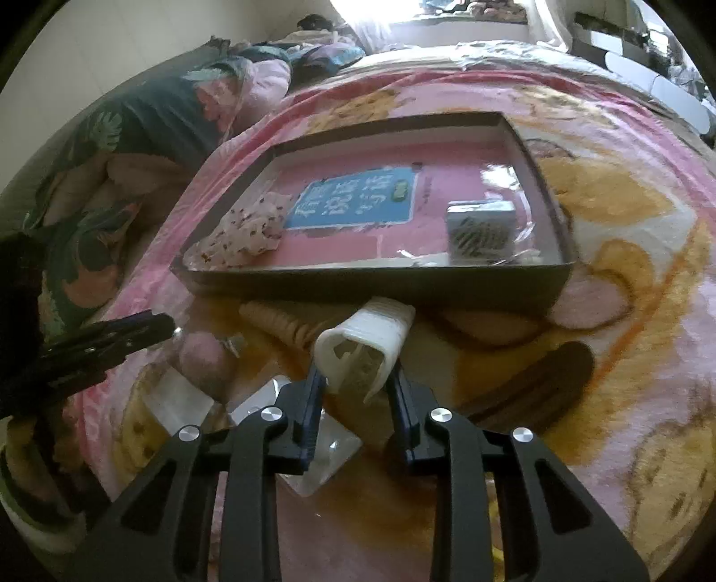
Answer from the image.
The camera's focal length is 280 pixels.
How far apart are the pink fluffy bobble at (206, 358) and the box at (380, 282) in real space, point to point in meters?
0.114 m
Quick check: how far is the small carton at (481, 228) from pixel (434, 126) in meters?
0.185 m
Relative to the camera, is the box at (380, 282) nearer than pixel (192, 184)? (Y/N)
Y
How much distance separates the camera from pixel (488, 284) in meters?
0.123 m
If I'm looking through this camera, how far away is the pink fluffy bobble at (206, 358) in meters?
0.147 m
